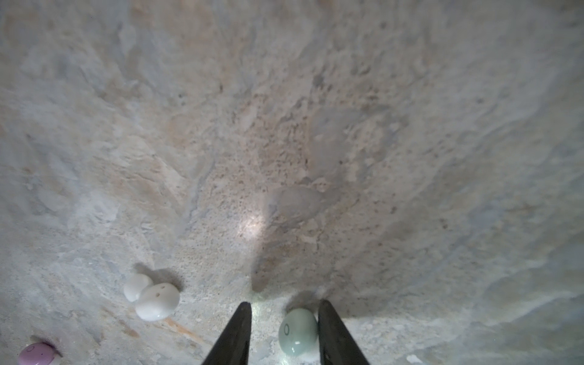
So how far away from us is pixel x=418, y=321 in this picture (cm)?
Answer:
9 cm
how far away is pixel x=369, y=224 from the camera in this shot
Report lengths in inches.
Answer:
3 in
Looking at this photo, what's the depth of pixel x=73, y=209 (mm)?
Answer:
98 mm
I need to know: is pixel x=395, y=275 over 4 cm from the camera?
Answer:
yes
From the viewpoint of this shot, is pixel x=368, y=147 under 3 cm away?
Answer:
no
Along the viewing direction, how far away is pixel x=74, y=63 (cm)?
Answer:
7 cm
